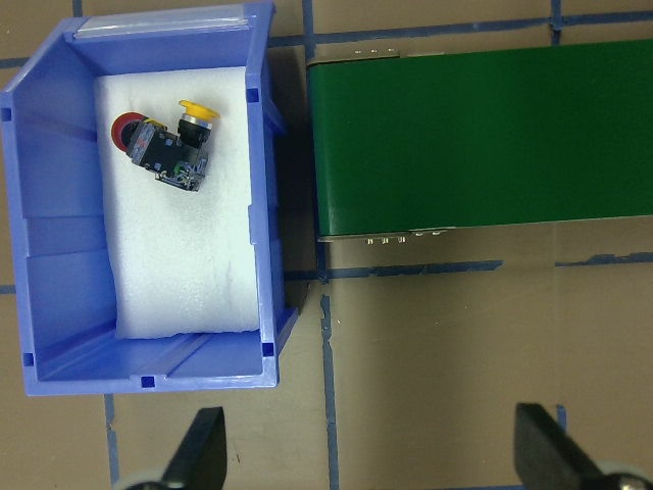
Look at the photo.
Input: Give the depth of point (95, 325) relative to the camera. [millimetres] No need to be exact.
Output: 450
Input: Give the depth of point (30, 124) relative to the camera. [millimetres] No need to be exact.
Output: 378
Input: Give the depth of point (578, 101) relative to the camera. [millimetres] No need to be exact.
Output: 401
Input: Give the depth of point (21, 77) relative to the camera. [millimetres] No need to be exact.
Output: 373
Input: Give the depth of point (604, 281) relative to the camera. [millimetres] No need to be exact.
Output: 478
